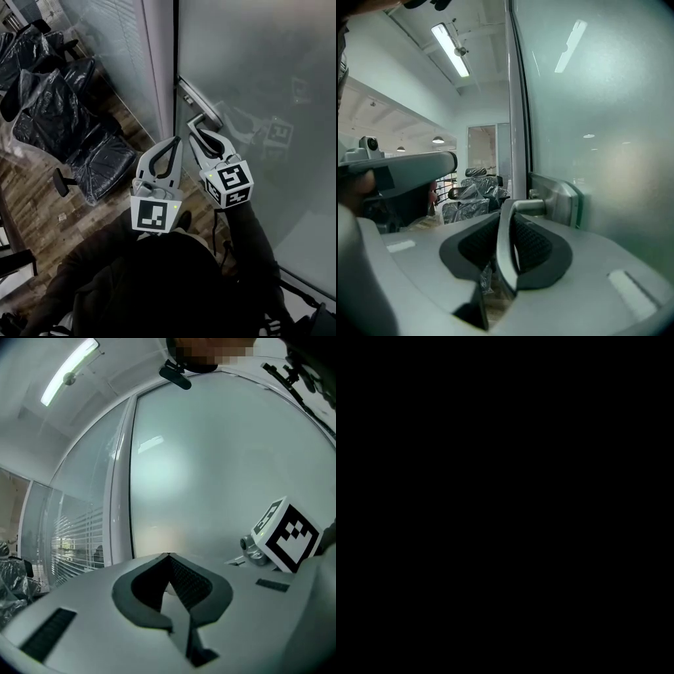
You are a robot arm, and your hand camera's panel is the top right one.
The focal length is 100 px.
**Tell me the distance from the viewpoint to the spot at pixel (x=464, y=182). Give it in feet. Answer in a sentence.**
The spot at pixel (x=464, y=182) has a depth from the camera of 5.3 ft.

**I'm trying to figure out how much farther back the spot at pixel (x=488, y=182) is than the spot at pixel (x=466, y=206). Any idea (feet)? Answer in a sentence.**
The front-to-back separation from the spot at pixel (x=466, y=206) back to the spot at pixel (x=488, y=182) is 1.9 ft.

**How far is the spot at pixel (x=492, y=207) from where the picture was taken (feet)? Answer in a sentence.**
The range from the camera to the spot at pixel (x=492, y=207) is 5.1 ft.

